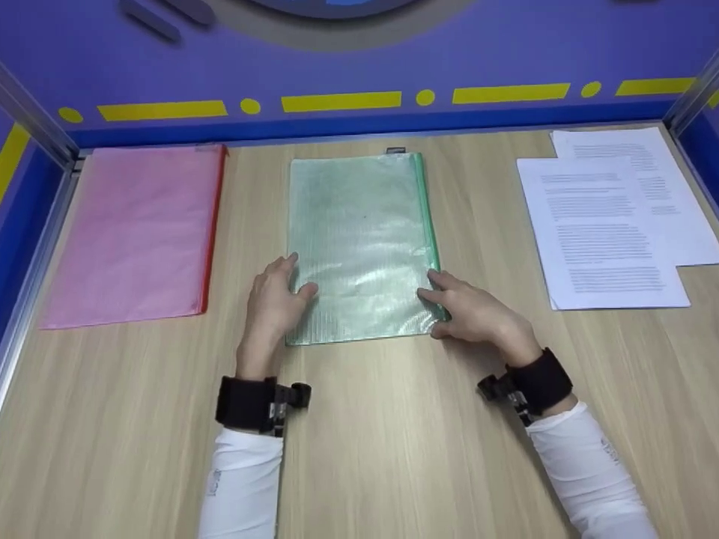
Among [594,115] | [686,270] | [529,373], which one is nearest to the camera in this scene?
[529,373]

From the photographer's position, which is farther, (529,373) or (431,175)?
(431,175)

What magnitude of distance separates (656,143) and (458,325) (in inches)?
22.32

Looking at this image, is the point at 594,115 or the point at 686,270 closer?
the point at 686,270

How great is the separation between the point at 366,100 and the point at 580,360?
22.22 inches

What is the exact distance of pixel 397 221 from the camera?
669 millimetres

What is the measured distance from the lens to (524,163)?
2.329 feet

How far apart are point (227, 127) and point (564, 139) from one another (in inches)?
25.15

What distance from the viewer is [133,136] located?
77.4 centimetres

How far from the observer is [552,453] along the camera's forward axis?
1.447ft

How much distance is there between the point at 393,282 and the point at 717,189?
0.653 m

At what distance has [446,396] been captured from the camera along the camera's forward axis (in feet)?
1.757

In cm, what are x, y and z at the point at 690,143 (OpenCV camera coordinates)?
(67.4, -25.6, 76.0)

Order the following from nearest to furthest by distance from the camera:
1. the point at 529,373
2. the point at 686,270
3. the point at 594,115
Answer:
1. the point at 529,373
2. the point at 686,270
3. the point at 594,115

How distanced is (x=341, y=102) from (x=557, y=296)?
0.506m

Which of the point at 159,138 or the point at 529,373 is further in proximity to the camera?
the point at 159,138

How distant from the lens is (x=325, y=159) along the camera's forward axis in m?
0.736

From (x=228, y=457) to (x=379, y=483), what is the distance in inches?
7.33

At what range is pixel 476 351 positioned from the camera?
1.844 feet

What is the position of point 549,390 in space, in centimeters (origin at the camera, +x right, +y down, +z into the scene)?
(21.5, 13.7, 43.9)

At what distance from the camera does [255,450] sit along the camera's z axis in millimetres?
442

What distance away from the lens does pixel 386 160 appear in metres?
0.725

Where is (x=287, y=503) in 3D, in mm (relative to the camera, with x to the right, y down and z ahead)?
(-86, 283, 492)
